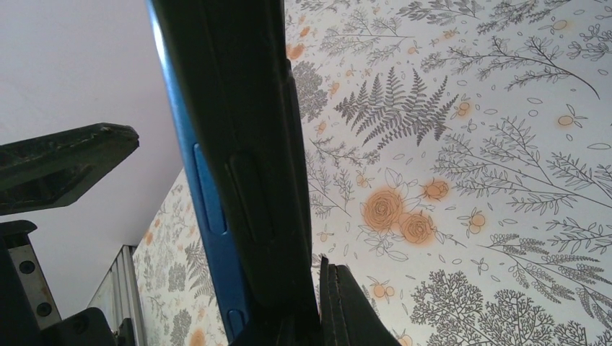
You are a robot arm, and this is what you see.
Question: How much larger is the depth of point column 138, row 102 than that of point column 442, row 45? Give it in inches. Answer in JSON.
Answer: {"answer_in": 11.7}

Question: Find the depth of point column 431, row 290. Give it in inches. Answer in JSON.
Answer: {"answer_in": 10.1}

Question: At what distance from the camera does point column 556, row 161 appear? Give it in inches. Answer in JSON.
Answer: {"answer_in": 9.0}

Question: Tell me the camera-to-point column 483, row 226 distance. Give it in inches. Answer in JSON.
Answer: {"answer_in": 9.7}

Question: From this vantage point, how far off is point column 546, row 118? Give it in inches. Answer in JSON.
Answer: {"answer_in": 9.5}

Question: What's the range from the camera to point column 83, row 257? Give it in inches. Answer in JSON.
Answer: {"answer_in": 28.5}

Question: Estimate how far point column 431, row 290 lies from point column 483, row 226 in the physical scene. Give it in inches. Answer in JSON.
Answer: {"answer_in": 2.6}

